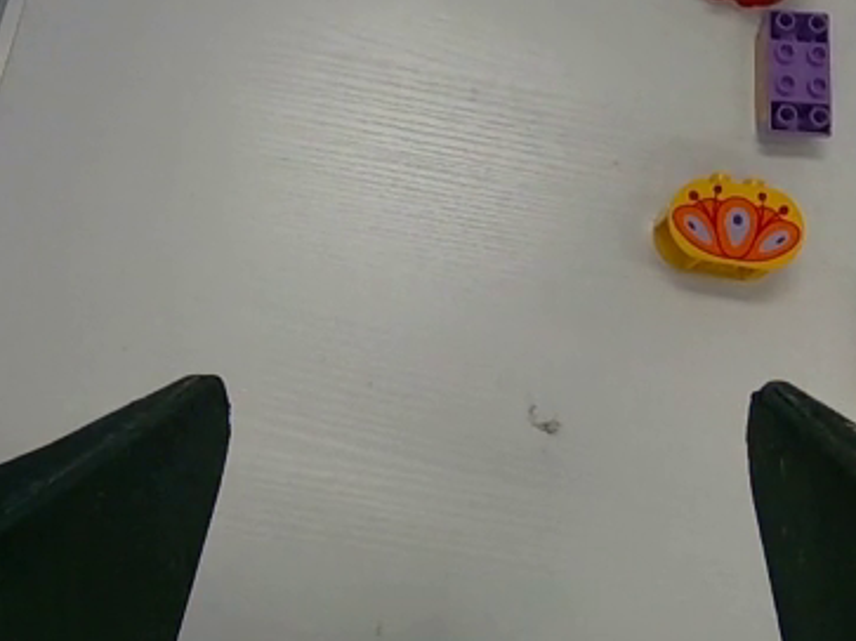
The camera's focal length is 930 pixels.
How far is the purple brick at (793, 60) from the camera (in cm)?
44.6
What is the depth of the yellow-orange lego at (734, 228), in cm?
42.0
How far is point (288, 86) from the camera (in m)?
0.440
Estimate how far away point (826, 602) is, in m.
0.110
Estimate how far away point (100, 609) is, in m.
0.104
